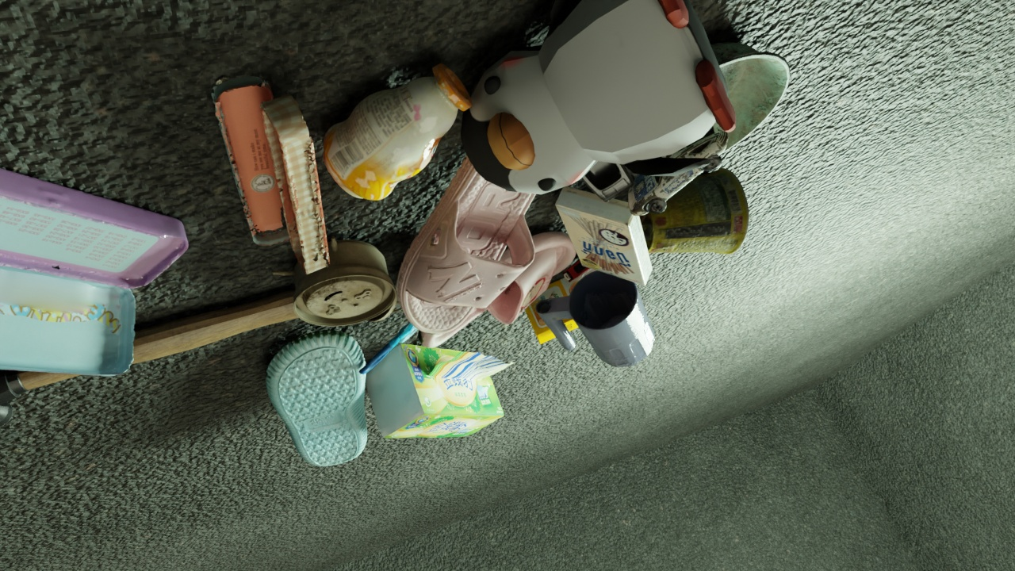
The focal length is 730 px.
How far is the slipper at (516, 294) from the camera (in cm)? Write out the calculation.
Opposite edges: (432, 346), (565, 233)
Physical size across the line of sight ≈ 19.1 cm
Apparent size = √((565 - 432)² + (346 - 233)²) = 175 px
Distance = focal length × physical size / apparent size = 730 × 19.1 / 175 = 79.7 cm
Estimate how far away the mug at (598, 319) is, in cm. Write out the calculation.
Opposite edges: (582, 276), (635, 364)
Physical size across the line of sight ≈ 12.5 cm
Apparent size = √((635 - 582)² + (364 - 276)²) = 103 px
Distance = focal length × physical size / apparent size = 730 × 12.5 / 103 = 88.6 cm
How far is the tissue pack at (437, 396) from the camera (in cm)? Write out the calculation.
Opposite edges: (366, 389), (495, 389)
Physical size across the line of sight ≈ 17.5 cm
Apparent size = 495 - 366 = 129 px
Distance = focal length × physical size / apparent size = 730 × 17.5 / 129 = 99.0 cm
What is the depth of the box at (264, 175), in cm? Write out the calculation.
Opposite edges: (249, 77), (307, 274)
Physical size across the line of sight ≈ 14.9 cm
Apparent size = √((307 - 249)² + (274 - 77)²) = 205 px
Distance = focal length × physical size / apparent size = 730 × 14.9 / 205 = 53.1 cm
